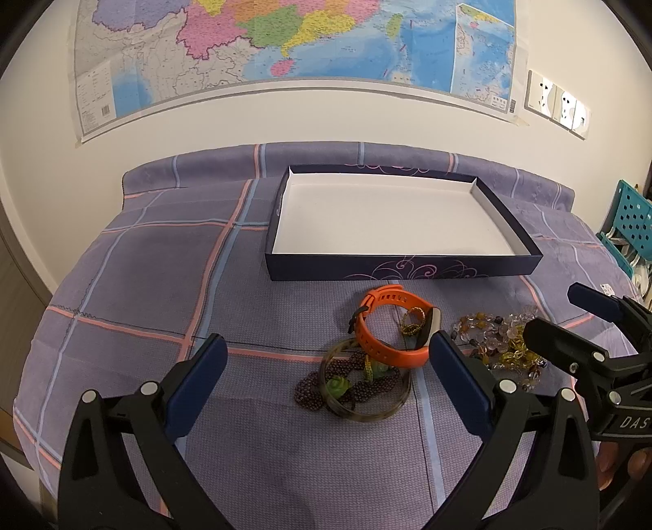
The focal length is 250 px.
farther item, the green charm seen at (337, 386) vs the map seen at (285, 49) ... the map
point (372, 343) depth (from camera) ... 152 mm
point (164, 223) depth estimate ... 277 mm
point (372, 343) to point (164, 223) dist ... 293 mm
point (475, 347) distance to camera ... 165 mm
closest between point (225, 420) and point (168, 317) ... point (225, 420)
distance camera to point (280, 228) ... 272 mm
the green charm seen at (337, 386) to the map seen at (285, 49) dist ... 433 mm
